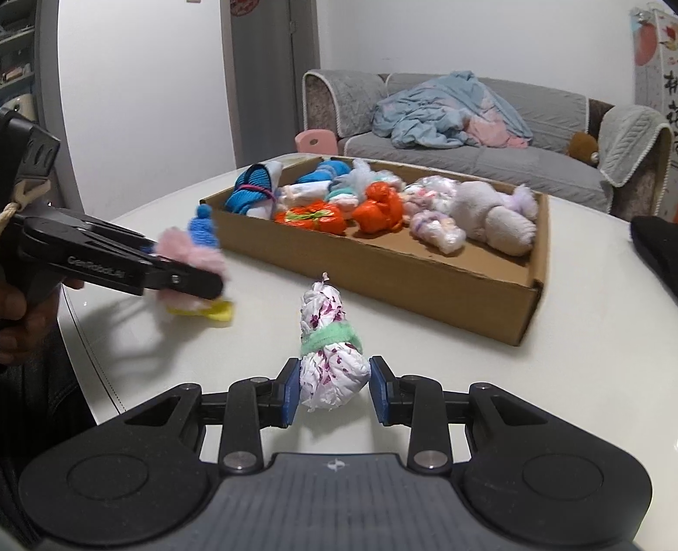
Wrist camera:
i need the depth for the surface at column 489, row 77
I'd say 138.5 cm.
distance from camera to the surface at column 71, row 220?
16.6 cm or so.
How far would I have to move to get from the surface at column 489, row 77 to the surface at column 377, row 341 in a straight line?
About 182.0 cm.
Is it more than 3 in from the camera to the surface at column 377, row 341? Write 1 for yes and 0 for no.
1
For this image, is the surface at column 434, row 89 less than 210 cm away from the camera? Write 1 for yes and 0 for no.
1
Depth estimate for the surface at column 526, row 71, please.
Close to 128.2 cm.
